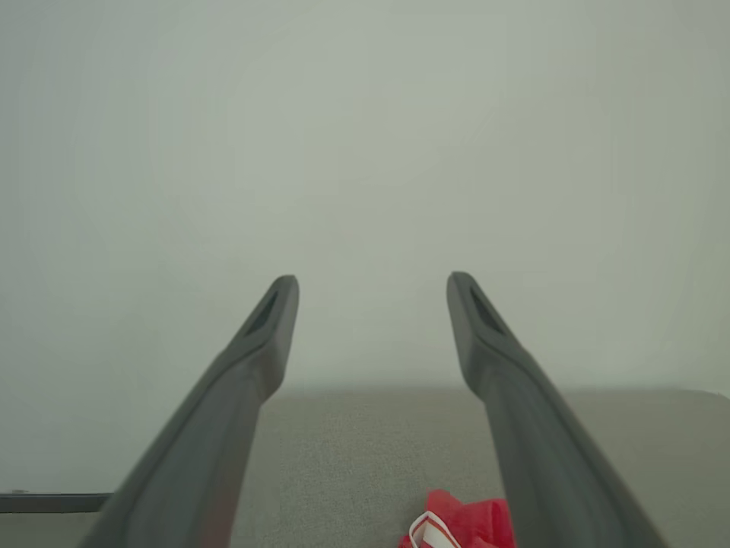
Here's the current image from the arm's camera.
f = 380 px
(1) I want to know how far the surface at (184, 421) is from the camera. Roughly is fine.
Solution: 6 centimetres
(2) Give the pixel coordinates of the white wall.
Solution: (353, 152)
